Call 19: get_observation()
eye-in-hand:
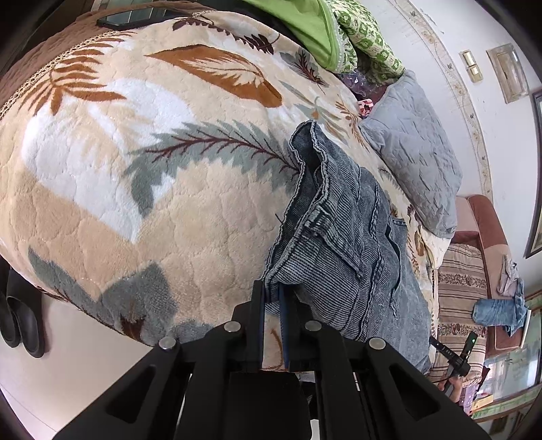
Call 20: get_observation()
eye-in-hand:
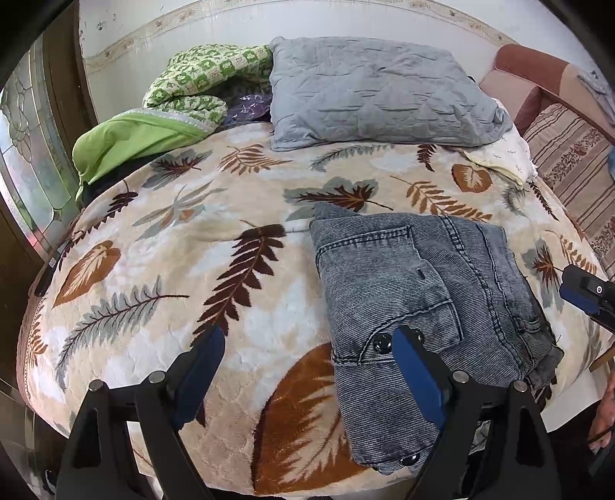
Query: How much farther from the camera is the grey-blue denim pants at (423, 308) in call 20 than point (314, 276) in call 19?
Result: 3.6 cm
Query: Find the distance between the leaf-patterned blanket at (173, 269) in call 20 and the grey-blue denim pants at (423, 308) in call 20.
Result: 25.7 cm
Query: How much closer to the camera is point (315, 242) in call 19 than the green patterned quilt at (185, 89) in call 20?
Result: 28.9 cm
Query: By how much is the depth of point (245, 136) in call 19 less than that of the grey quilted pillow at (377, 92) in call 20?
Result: 24.2 cm
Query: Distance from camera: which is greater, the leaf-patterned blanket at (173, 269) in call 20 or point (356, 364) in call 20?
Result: The leaf-patterned blanket at (173, 269) in call 20
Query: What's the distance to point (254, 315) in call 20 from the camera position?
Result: 21.1 cm
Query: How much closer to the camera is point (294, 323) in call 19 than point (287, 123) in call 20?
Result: 36.6 cm
